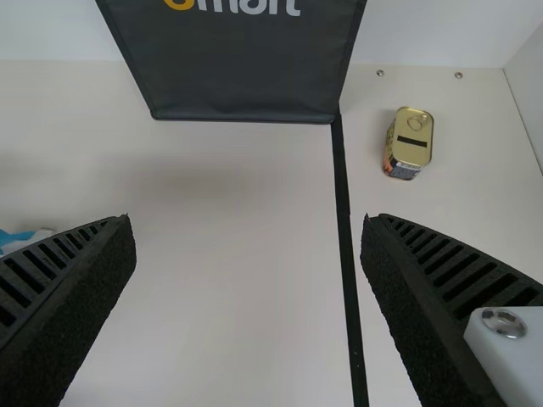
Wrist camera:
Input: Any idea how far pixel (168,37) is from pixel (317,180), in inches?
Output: My estimate is 10.7 in.
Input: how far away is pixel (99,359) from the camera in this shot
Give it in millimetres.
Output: Its depth is about 390 mm.
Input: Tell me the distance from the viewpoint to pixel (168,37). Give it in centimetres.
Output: I'd estimate 40.1 cm.
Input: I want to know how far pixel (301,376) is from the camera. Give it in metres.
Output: Approximately 0.386 m.
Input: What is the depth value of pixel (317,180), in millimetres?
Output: I'd say 496 mm.
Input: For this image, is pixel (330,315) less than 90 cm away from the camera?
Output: yes
